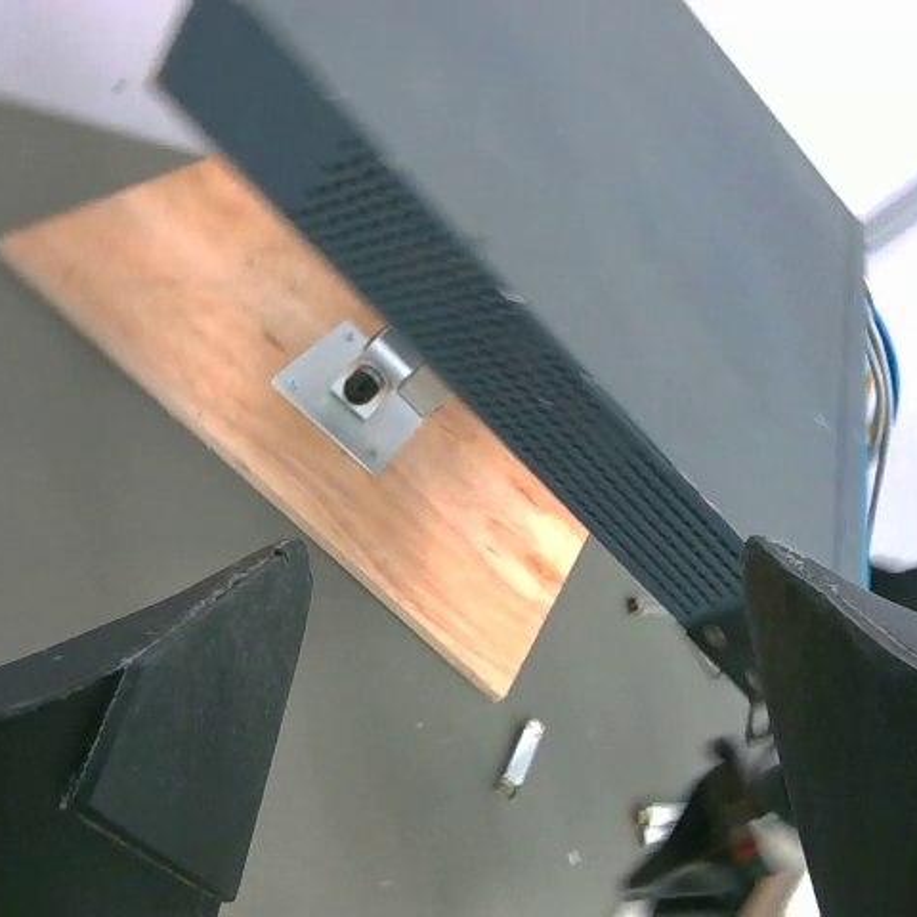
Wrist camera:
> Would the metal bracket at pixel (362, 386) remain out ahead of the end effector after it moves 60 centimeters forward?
No
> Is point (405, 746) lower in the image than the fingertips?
Yes
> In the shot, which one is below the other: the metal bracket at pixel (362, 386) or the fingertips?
The fingertips
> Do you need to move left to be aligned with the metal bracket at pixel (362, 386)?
Yes
